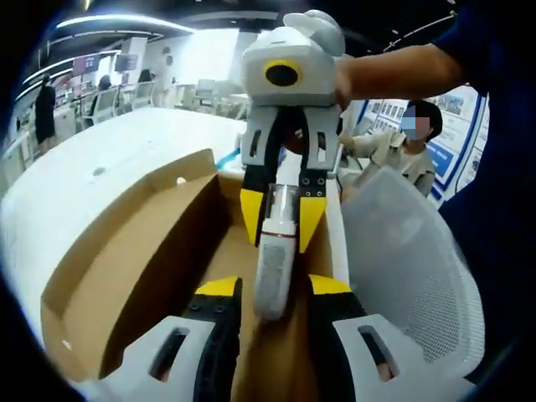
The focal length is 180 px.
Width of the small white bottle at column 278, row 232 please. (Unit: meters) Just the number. 0.028
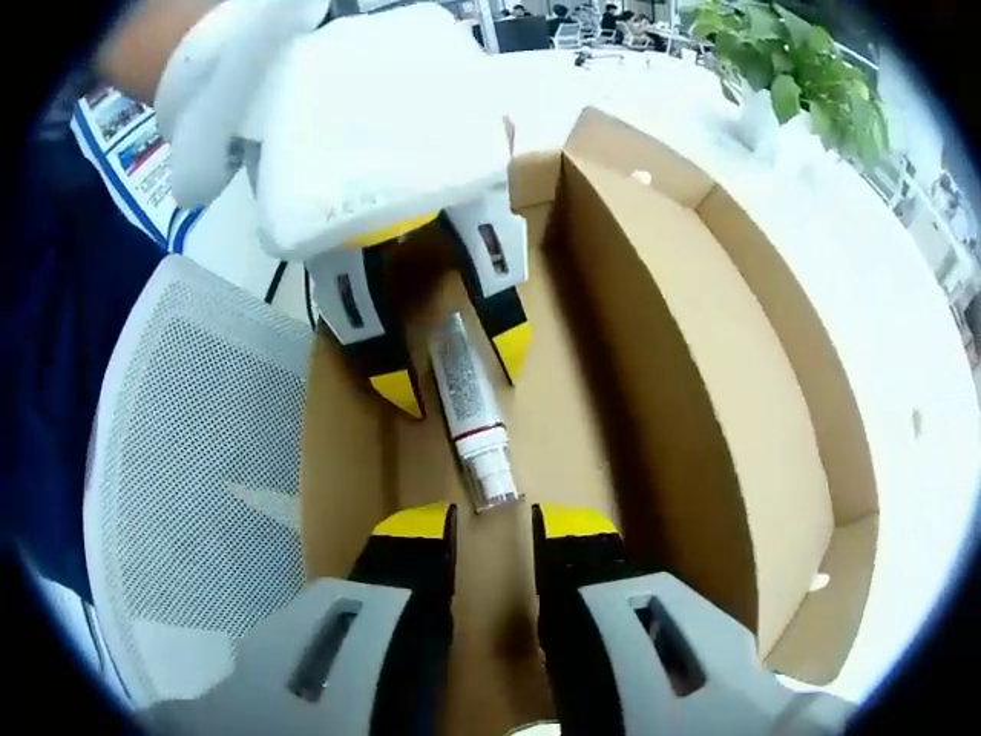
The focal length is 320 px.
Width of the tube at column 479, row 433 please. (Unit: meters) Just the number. 0.029
